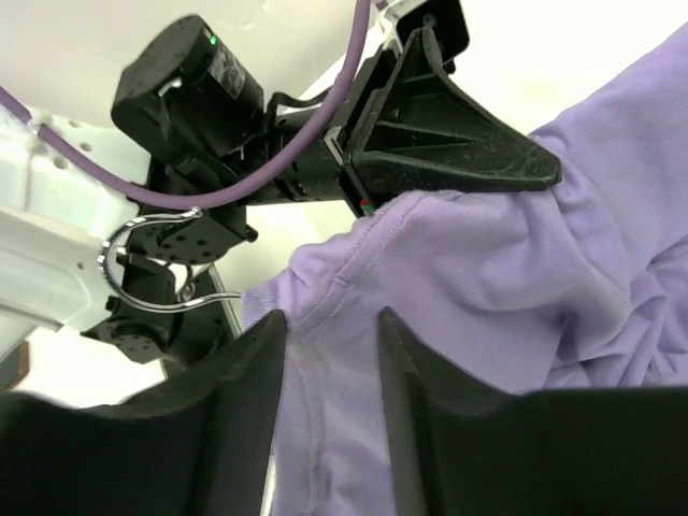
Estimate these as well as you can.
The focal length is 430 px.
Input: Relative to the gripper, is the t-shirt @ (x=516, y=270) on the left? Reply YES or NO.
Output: NO
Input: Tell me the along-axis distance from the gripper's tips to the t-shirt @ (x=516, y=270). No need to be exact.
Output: Close to 0.03 meters.
